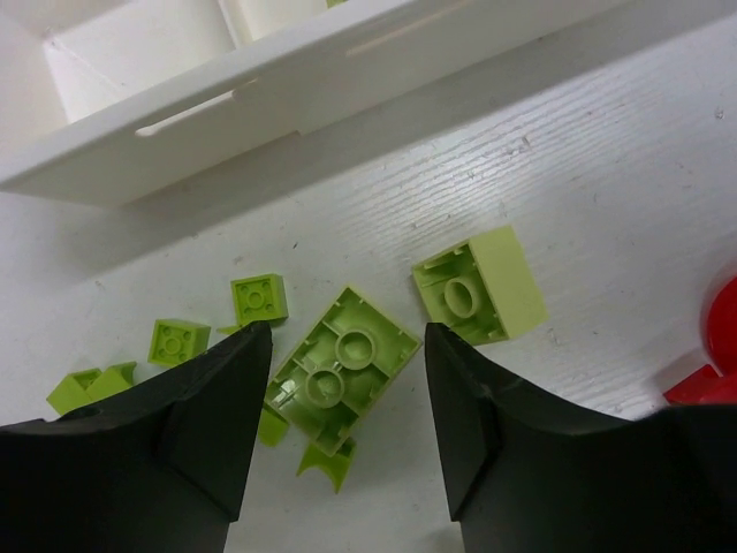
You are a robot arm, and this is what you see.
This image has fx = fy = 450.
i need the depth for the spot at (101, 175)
about 5.4 inches
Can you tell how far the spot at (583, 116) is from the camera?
about 6.4 inches
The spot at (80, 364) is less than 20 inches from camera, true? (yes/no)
yes
